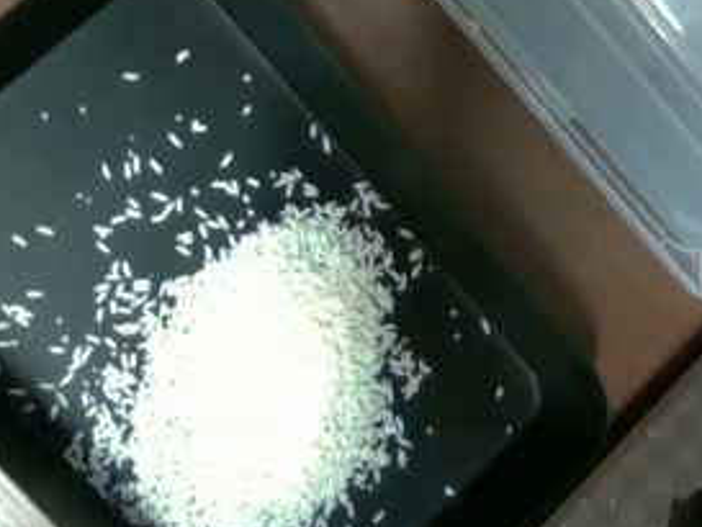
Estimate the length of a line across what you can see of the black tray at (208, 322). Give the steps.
Real size ≈ 20.0 cm
Opposite edges: (29, 492), (397, 144)
Size in pixels = sqrt((397 - 29)^2 + (492 - 144)^2) = 506 px
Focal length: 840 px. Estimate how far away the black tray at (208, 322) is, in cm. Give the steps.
Distance from the camera = focal length * real size / size in pixels = 840 * 20.0 / 506 = 33.2 cm
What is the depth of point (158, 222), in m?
0.336
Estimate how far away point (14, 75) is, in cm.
32.6
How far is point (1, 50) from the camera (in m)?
0.315
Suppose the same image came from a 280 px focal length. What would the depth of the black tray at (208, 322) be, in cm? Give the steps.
Distance from the camera = focal length * real size / size in pixels = 280 * 20.0 / 506 = 11.1 cm
